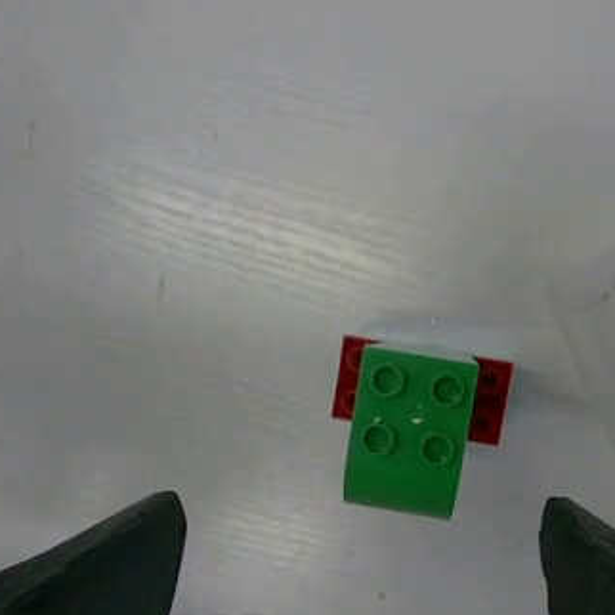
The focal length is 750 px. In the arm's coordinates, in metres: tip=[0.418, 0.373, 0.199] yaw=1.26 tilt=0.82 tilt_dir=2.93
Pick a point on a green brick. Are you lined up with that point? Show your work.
Green brick: pixel (415, 396)
Going straight down, the gripper lands at: (390, 474)
Gap right in the image ≈ 0.007 m
Gap up in the image ≈ 0.022 m
Image right, in the arm's axes = (cos(yaw), sin(yaw)) = (cos(1.26), sin(1.26)) = (0.306, 0.952)
Image up, in the arm's axes = (-sin(yaw), cos(yaw)) = (-0.952, 0.306)
Move = gap right · image right + gap up · image up = 0.007 · (0.306, 0.952) + 0.022 · (-0.952, 0.306) = (-0.019, 0.013) m
Target = tip + move = (0.418, 0.373) + (-0.019, 0.013) = (0.399, 0.386) m
Length of the move = √((-0.019)² + 0.013²) = 0.023 m
Lined up (within 0.02 m)? 0.023 ≥ 0.02, so no
